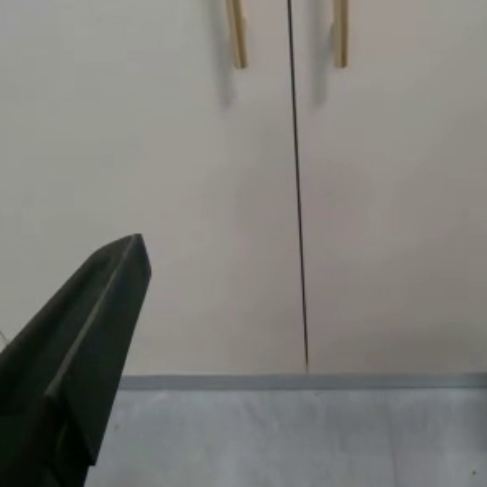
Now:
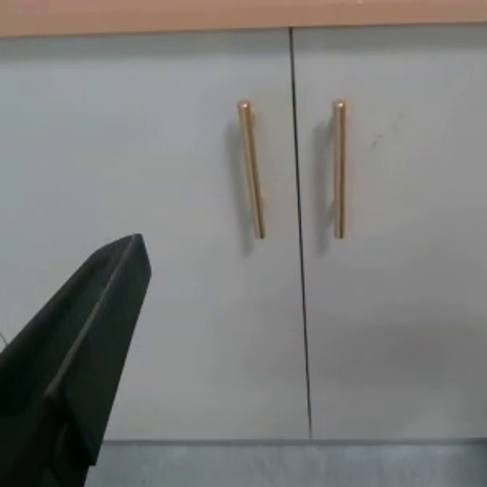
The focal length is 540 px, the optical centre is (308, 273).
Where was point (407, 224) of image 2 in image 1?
[423, 62]
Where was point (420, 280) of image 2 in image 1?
[438, 147]
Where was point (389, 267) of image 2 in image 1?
[400, 127]
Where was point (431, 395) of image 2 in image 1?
[448, 314]
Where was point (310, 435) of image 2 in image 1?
[306, 370]
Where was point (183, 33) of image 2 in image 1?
out of view
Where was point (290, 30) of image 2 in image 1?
out of view
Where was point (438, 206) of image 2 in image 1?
[463, 33]
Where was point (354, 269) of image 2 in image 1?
[358, 129]
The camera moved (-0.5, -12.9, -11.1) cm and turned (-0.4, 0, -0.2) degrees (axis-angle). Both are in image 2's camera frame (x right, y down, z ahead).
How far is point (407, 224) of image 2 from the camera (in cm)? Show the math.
Same point in image 1: (423, 62)
Lens distortion: small
Corrected for the turn = (423, 62) rotated by (0.4, 0, 0.2) degrees = (424, 58)
Shift in y = 58 - 224 = -166 px
Pixels from centre = 58 - 273 = -215 px
Depth = (focal length * move down - pixels from centre * move ahead) / shift = (540 * (-12.9) - (-215) * (-11.1)) / (-166) = (-6966 - 2386.5) / (-166) = -9352.5 / (-166) = 56.3 cm
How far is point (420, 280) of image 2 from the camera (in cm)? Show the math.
Same point in image 1: (438, 147)
Lens distortion: small
Corrected for the turn = (438, 147) rotated by (0.4, 0, 0.2) degrees = (439, 143)
Shift in y = 143 - 280 = -137 px
Pixels from centre = 143 - 273 = -130 px
Depth = (focal length * move down - pixels from centre * move ahead) / shift = (540 * (-12.9) - (-130) * (-11.1)) / (-137) = (-6966 - 1443) / (-137) = -8409 / (-137) = 61.4 cm
